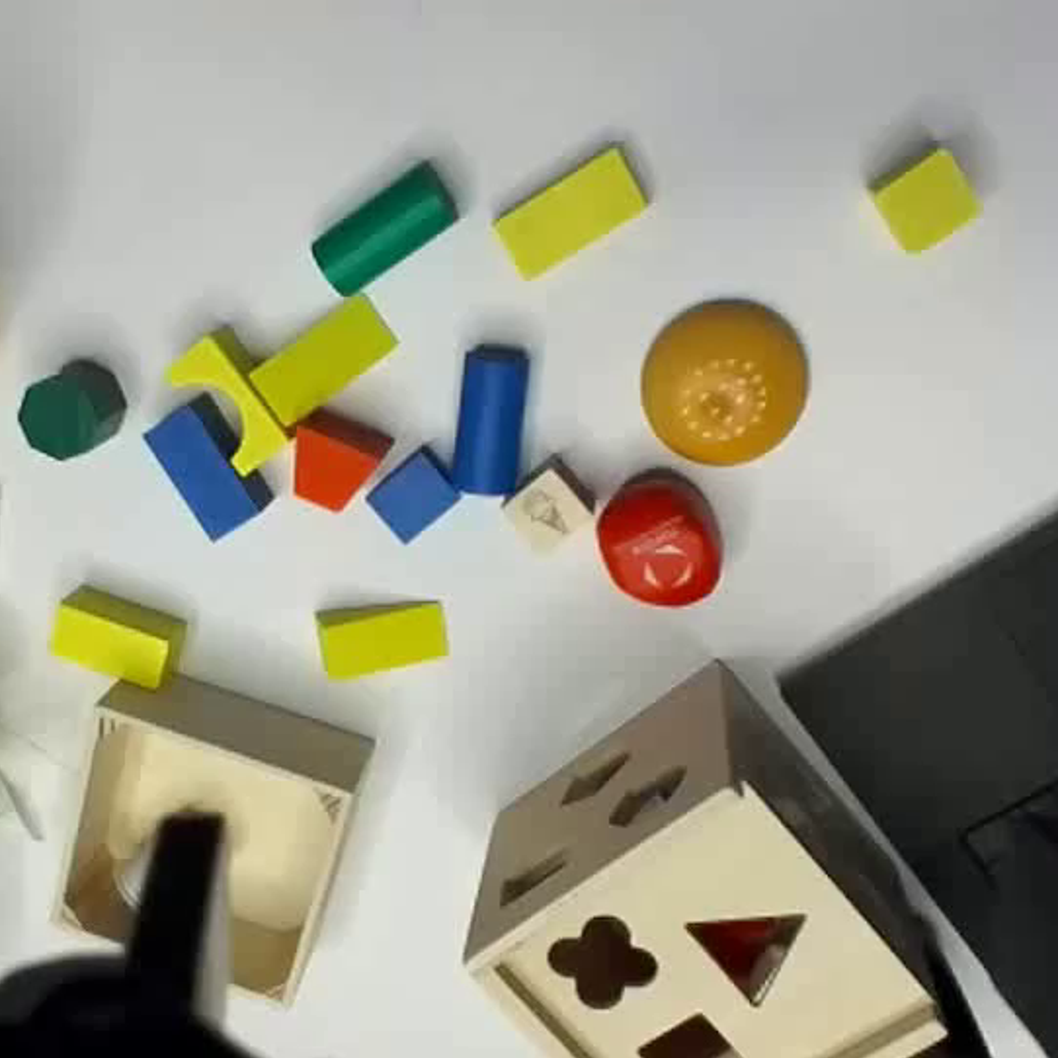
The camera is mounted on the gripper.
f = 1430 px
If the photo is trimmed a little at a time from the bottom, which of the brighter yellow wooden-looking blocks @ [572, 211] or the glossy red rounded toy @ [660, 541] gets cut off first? the glossy red rounded toy
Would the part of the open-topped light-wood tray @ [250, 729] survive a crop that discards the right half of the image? yes
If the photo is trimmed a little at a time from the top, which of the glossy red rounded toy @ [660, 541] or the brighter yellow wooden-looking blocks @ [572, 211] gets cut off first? the brighter yellow wooden-looking blocks
